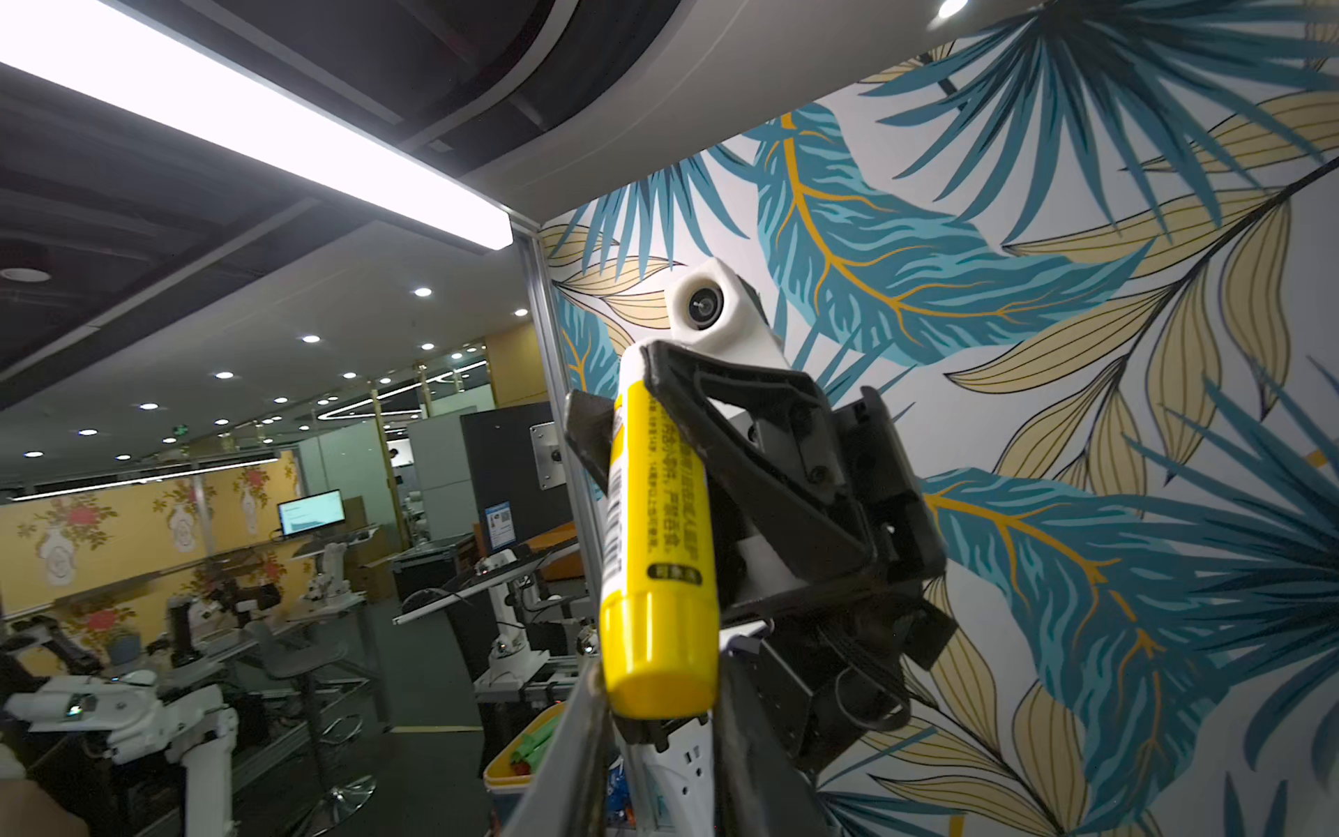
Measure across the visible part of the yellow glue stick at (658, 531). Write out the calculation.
Real span ≈ 2.2 cm
Endpoints: (606, 531), (710, 531)
Span in the image = 710 - 606 = 104 px
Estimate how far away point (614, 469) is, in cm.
11.2
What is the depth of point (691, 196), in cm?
66.7
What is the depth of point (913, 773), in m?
0.64
